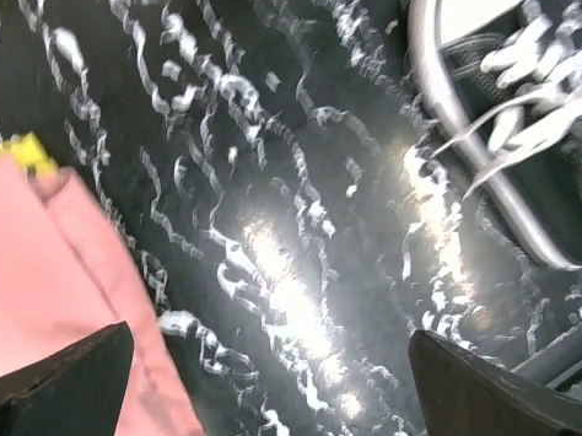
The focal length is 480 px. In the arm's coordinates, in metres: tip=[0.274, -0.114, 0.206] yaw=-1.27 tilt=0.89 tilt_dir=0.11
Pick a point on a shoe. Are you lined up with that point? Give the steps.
Shoe: at (513, 96)
Where the gripper would land if lowered straight down: (211, 302)
Error right in the picture ~ 0.203 m
Error up in the picture ~ 0.148 m
Picture right, in the arm's axes = (cos(yaw), sin(yaw)) = (cos(-1.27), sin(-1.27)) = (0.296, -0.955)
Picture up, in the arm's axes = (-sin(yaw), cos(yaw)) = (0.955, 0.296)
Move = error right * picture right + error up * picture up = 0.203 * (0.296, -0.955) + 0.148 * (0.955, 0.296) = (0.201, -0.150) m
Target = tip + move = (0.274, -0.114) + (0.201, -0.150) = (0.475, -0.264) m
Distance to move = sqrt(0.201**2 + (-0.150)**2) = 0.251 m
Lined up (within 0.02 m)? 0.251 >= 0.02, so no
